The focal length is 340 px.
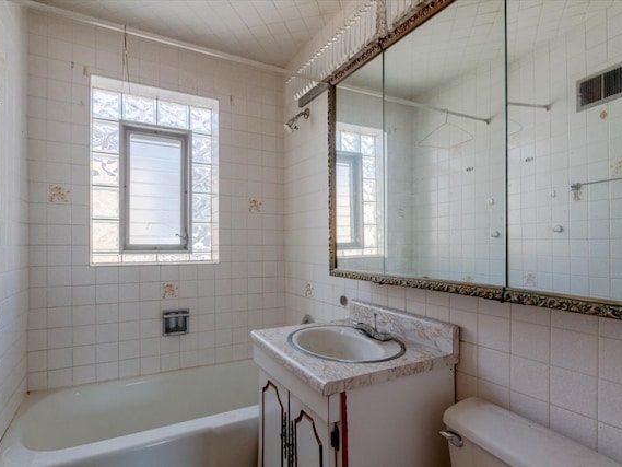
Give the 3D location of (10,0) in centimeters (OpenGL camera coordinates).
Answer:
(-122, 95, -135)

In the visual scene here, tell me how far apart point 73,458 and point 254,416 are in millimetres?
725

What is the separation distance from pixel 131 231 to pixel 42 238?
18.9 inches

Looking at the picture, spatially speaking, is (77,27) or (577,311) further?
(77,27)

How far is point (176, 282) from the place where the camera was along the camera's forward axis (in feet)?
7.30

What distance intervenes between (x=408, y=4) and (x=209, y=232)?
1.79 m

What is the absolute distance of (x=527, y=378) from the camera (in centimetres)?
106

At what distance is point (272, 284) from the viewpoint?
101 inches

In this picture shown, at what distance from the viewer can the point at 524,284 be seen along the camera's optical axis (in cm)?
108

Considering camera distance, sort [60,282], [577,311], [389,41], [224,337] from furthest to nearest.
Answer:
[224,337], [60,282], [389,41], [577,311]

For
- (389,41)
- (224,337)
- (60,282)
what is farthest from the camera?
(224,337)

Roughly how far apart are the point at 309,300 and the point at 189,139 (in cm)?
142

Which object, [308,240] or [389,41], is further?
[308,240]

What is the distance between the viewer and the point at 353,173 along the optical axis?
6.16 feet

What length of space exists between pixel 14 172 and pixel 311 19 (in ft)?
5.87

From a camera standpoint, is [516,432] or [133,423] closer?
[516,432]

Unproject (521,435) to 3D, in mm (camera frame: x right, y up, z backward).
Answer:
(577, -555, -954)

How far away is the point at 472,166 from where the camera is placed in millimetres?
1348

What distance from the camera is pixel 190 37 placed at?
220 centimetres

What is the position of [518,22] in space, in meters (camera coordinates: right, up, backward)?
(0.68, 0.69, -1.14)

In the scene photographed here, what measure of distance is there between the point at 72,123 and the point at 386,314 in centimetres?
205

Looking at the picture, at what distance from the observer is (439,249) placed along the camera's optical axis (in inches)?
56.3

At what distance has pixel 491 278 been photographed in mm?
1187
